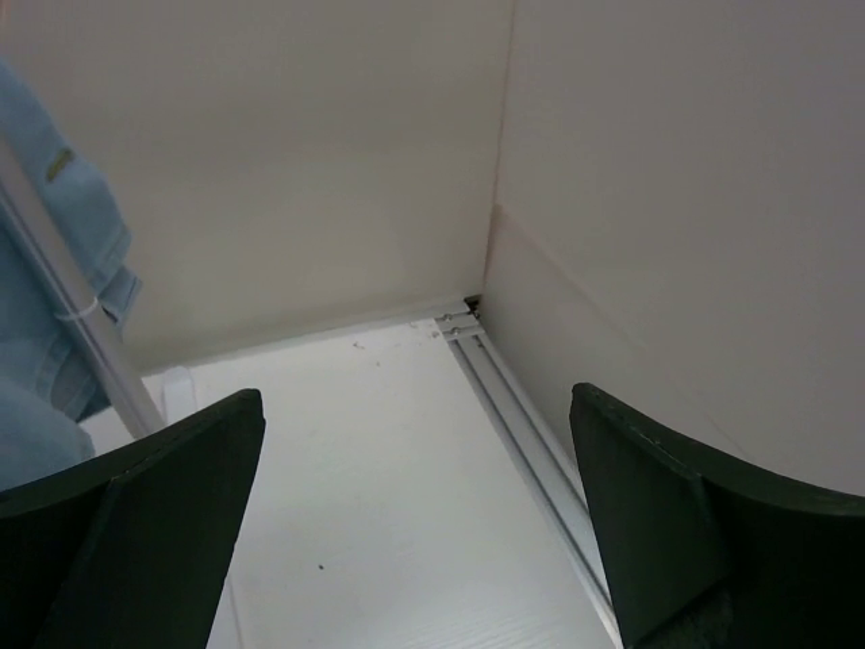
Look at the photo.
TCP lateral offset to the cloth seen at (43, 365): Left: 0.215 metres
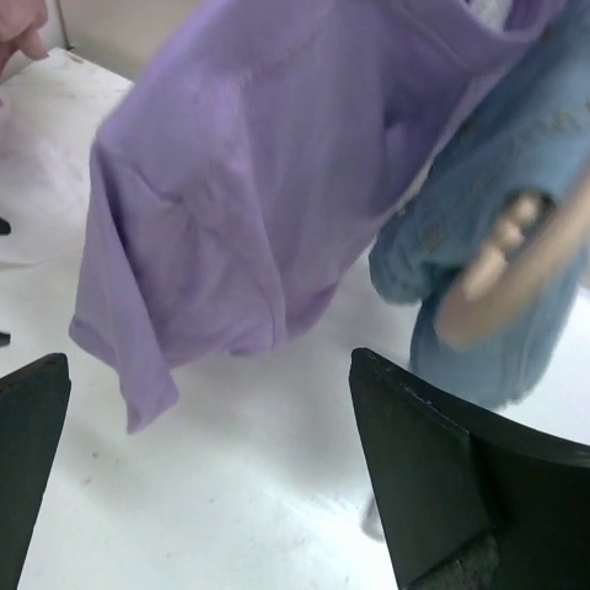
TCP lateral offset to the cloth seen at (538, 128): Right: 0.144 metres
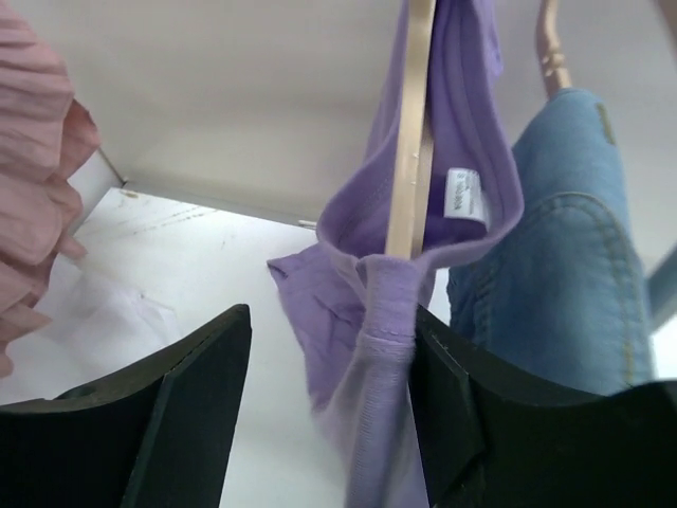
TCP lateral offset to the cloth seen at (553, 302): Right: 0.101 metres
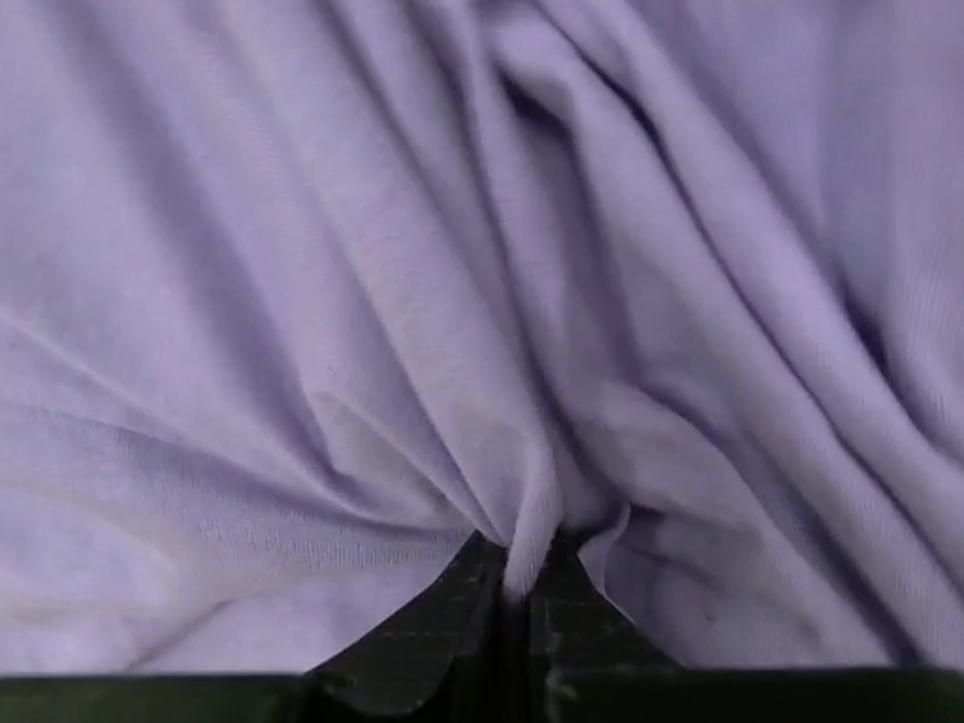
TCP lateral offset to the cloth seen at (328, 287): Left: 0.032 metres
